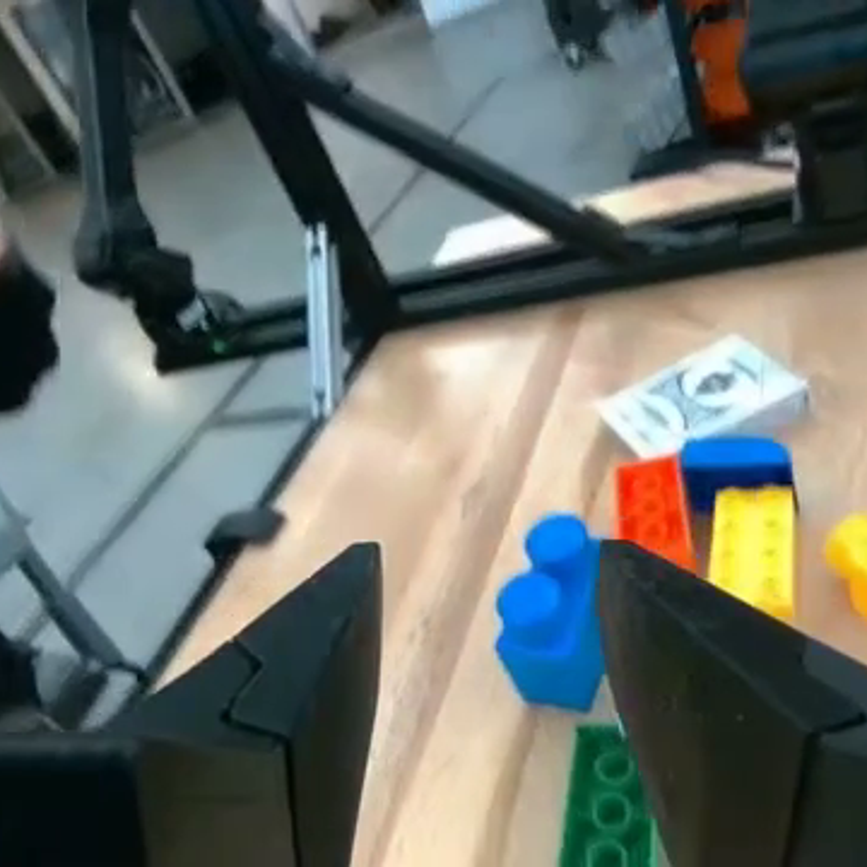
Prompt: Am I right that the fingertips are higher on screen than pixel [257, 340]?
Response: No.

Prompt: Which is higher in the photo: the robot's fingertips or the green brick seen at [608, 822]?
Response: The robot's fingertips are higher in the photo.

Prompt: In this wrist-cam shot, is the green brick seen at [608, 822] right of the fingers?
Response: Yes.

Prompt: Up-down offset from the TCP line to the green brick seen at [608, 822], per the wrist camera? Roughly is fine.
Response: Nudge it 16 centimeters down.

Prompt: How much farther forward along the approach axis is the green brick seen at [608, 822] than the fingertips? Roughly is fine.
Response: Roughly 11 centimeters ahead of the tips.

